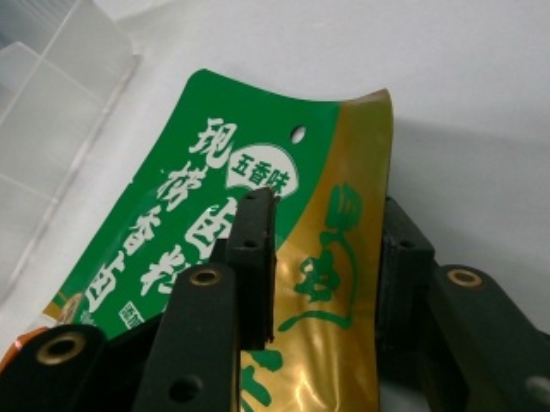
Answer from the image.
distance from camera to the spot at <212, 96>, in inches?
7.3 inches
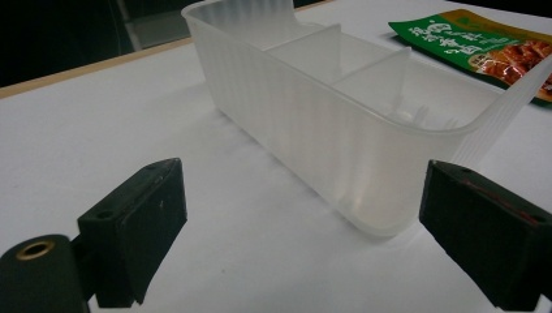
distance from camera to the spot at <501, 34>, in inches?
14.3 inches
